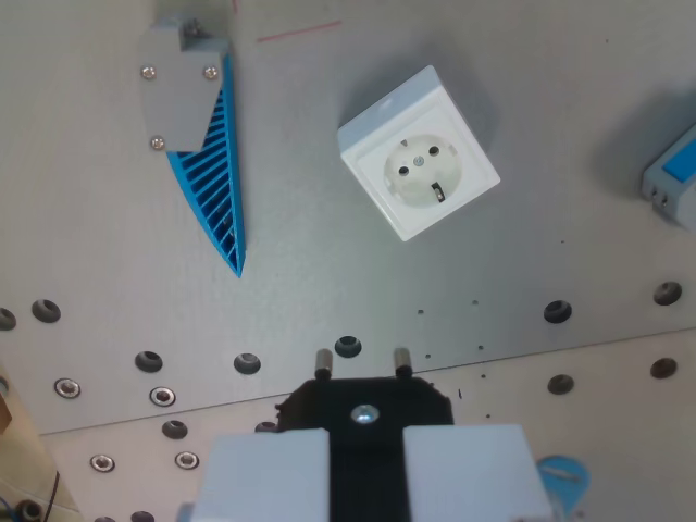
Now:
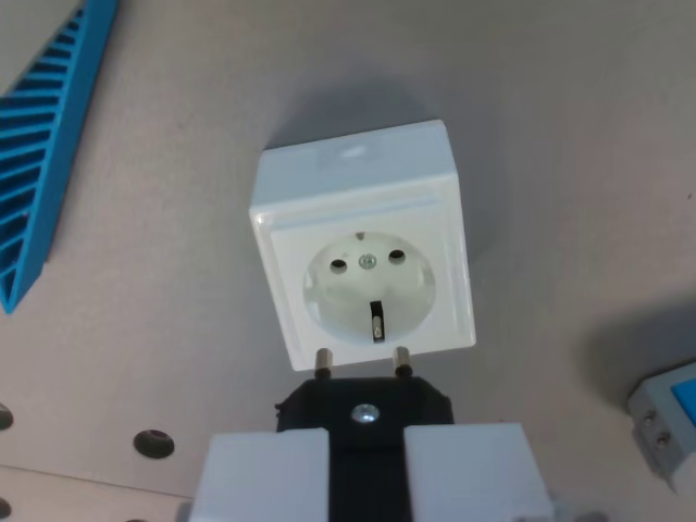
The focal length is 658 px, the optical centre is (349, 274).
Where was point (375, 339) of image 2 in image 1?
[440, 200]
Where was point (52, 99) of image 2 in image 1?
[223, 143]
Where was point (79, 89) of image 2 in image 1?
[232, 134]
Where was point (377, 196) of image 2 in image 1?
[404, 117]
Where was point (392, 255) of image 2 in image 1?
[430, 151]
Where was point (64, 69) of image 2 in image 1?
[223, 125]
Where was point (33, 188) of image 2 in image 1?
[229, 196]
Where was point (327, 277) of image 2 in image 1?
[400, 180]
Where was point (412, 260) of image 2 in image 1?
[443, 147]
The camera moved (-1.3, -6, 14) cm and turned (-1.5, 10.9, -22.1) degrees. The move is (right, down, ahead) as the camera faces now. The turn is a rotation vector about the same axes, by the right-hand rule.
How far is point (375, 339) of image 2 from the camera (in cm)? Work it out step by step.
In image 1: (440, 200)
Lens distortion: small
Without the rotation = (440, 200) rotated by (1.5, -10.9, 22.1) degrees = (342, 199)
Shift in y = 199 - 339 = -140 px
Pixels from centre = 199 - 274 = -75 px
Depth = (focal length * move down - pixels from centre * move ahead) / shift = (658 * (-6) - (-75) * 14) / (-140) = (-3948 - (-1050)) / (-140) = -2898 / (-140) = 20.7 cm
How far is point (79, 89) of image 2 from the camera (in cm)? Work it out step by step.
In image 1: (232, 134)
Lens distortion: small
Without the rotation = (232, 134) rotated by (1.5, -10.9, 22.1) degrees = (168, 49)
Shift in x = 168 - 79 = 89 px
Pixels from centre = 168 - 349 = -181 px
Depth = (focal length * move right - pixels from centre * move ahead) / shift = (658 * (-1.3) - (-181) * 14) / 89 = (-855.4 - (-2534)) / 89 = 1678.6 / 89 = 18.9 cm
